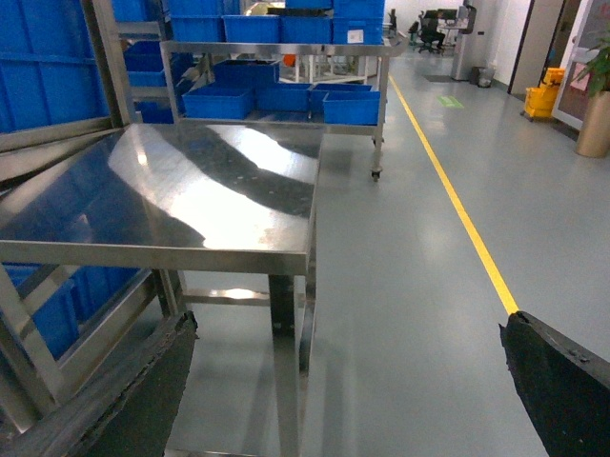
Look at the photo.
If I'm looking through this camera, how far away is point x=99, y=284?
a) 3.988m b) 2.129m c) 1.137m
c) 1.137m
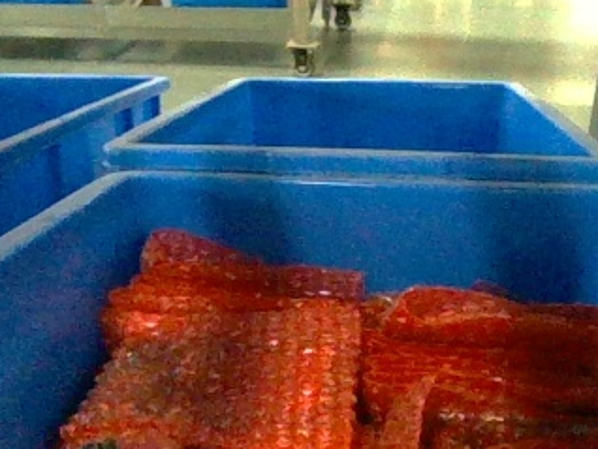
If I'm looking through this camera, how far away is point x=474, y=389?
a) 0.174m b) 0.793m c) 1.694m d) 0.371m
d) 0.371m
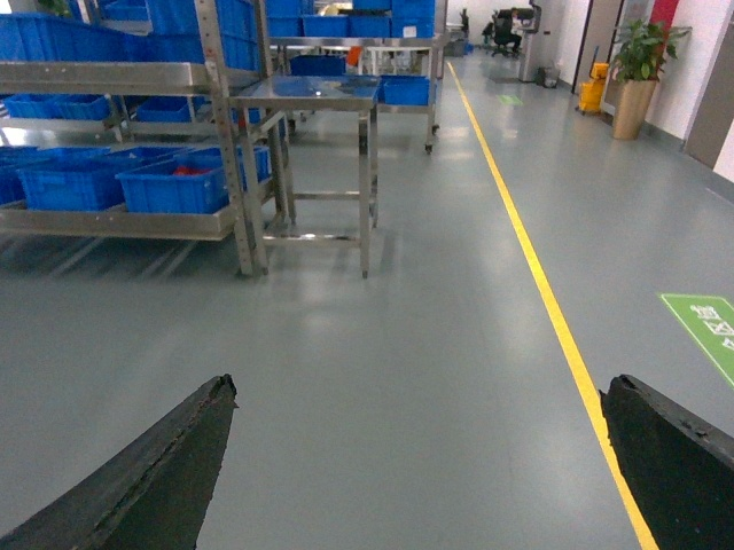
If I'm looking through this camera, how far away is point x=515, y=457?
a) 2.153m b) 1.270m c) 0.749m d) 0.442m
b) 1.270m
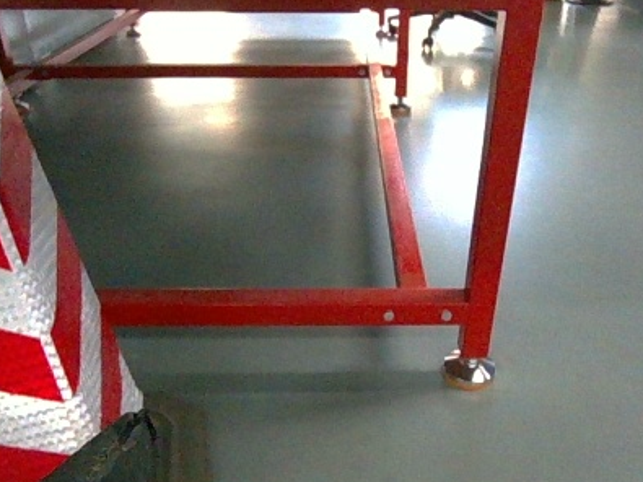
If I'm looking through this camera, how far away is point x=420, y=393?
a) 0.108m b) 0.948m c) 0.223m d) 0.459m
b) 0.948m
